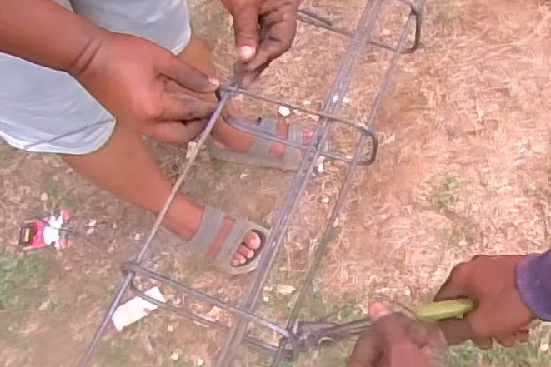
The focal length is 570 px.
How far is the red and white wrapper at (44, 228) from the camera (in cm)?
139.1
